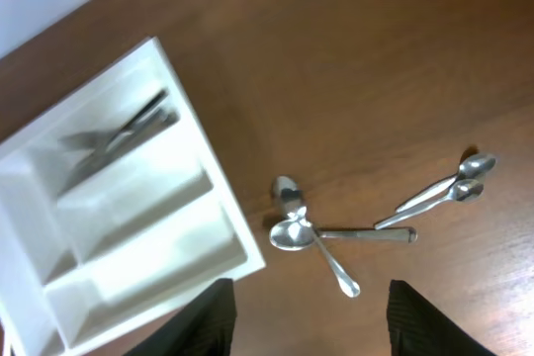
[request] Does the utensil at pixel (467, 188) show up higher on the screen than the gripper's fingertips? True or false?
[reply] true
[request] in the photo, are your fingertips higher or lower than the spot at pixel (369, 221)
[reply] lower
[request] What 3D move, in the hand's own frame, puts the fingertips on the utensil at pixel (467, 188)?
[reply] right 197 mm, down 107 mm and forward 287 mm
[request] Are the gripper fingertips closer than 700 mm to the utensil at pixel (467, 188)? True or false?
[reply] true
